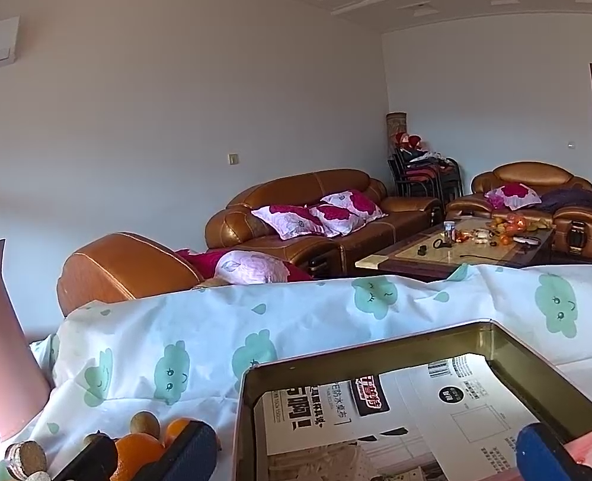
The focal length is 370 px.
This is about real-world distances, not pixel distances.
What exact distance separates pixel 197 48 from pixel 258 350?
2997 mm

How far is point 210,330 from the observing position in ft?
1.128

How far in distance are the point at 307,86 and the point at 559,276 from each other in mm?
3639

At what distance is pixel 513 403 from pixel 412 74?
484.2 centimetres

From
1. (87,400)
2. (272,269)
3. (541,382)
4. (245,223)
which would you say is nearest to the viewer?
(541,382)

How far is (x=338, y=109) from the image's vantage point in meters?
3.875

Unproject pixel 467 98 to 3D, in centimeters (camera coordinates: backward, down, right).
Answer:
(-386.3, -184.3, 194.6)

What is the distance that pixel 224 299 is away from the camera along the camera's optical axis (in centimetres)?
36.4

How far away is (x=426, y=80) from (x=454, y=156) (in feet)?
3.539

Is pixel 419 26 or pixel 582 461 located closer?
pixel 582 461

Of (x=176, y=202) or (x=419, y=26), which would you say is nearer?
(x=176, y=202)

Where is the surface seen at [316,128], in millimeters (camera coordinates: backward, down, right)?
(-3652, -1167, 175)

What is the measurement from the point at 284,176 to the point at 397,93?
224.8 cm

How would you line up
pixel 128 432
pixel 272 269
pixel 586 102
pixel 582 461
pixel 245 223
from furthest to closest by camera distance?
1. pixel 586 102
2. pixel 245 223
3. pixel 272 269
4. pixel 128 432
5. pixel 582 461

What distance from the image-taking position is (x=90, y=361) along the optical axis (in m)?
0.351

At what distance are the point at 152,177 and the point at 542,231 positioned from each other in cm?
262.5

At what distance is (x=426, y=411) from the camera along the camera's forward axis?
22.6 centimetres

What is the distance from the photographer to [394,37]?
4279 mm

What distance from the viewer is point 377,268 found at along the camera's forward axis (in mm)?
1675

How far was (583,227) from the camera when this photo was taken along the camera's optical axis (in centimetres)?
241.8

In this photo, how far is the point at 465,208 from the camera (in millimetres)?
3269

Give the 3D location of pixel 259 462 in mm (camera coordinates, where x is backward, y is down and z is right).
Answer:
(-208, 143, -29)

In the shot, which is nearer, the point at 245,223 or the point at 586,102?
the point at 245,223
